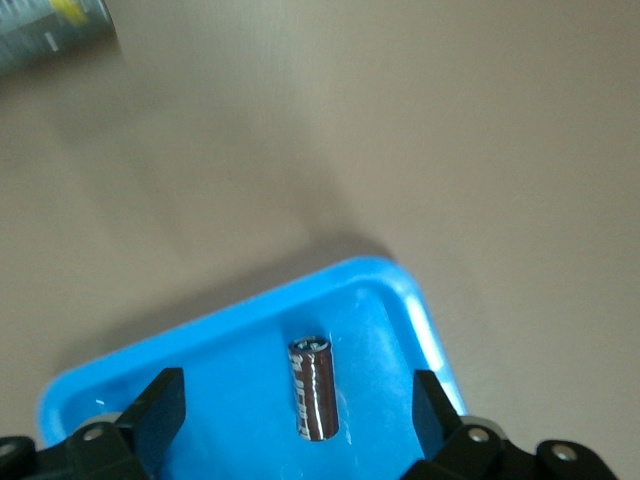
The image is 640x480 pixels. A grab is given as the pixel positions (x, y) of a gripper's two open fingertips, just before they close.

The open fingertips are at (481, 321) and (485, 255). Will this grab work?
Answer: No

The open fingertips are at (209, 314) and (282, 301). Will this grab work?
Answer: No

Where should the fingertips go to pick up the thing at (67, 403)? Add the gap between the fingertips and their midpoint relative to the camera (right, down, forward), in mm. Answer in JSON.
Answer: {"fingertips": [[240, 275], [248, 340]], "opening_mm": 45, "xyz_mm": [-52, 43, 259]}

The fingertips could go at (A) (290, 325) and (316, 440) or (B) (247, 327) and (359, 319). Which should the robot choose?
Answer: A

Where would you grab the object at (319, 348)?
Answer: [[280, 383], [350, 378]]

